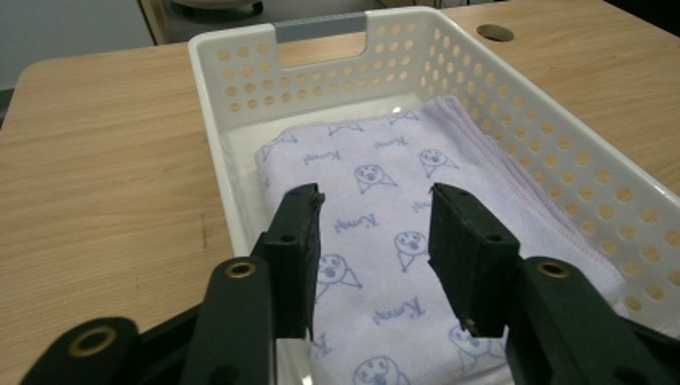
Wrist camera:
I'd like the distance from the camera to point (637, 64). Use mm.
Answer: 424
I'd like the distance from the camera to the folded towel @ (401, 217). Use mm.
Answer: 221
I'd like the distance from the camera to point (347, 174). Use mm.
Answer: 242
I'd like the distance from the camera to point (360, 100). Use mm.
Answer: 341
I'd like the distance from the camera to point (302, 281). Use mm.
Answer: 76
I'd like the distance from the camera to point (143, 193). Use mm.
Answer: 264
